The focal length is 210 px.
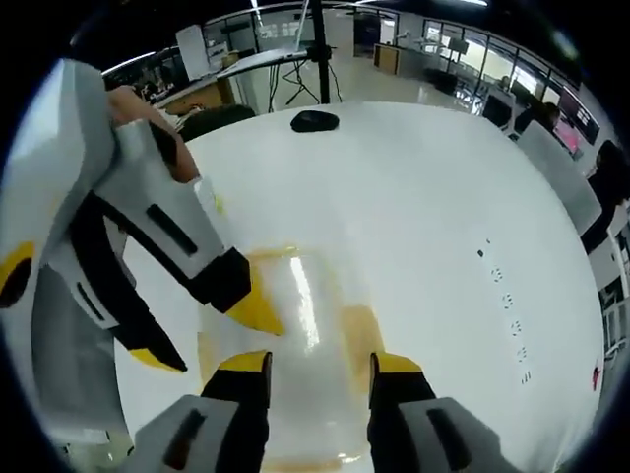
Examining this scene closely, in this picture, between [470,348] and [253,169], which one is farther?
[253,169]

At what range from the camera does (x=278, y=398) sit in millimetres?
171

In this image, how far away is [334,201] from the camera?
0.283 meters

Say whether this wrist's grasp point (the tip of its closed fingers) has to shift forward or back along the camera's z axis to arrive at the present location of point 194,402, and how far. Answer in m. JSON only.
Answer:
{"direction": "back", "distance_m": 0.082}

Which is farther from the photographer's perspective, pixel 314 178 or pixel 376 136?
pixel 376 136

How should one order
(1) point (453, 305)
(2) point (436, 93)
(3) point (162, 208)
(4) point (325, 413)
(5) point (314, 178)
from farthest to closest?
(2) point (436, 93), (5) point (314, 178), (1) point (453, 305), (4) point (325, 413), (3) point (162, 208)

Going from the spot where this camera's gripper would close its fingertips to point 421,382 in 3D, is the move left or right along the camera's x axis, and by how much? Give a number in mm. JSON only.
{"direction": "right", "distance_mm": 32}

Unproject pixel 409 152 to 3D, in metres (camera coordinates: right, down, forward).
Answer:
(0.180, -0.192, 0.338)

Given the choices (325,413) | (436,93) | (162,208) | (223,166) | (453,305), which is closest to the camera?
(162,208)

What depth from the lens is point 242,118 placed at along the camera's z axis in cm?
83.2

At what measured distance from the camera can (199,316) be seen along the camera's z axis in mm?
216

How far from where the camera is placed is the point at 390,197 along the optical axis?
0.926 feet

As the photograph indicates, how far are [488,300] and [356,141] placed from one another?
1.157 feet

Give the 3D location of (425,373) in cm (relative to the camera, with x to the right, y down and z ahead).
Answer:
(11.7, 13.1, 17.0)

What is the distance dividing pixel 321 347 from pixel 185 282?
0.160 metres

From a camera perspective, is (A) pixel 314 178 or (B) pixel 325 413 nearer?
(B) pixel 325 413

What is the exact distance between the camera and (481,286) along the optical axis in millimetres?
208

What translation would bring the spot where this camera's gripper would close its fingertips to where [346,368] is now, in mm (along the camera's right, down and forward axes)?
(19, 62, 56)

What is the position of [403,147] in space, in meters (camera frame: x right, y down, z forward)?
(0.172, -0.206, 0.346)

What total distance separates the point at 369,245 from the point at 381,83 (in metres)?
3.328

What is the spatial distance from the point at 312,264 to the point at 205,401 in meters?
0.198

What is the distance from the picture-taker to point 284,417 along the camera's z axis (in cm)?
16.0

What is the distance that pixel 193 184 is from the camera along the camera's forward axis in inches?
2.43

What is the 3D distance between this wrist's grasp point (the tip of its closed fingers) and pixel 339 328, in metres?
0.081

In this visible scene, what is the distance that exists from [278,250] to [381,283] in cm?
12.9

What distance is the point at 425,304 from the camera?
20.7 cm

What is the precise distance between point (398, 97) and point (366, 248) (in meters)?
3.115
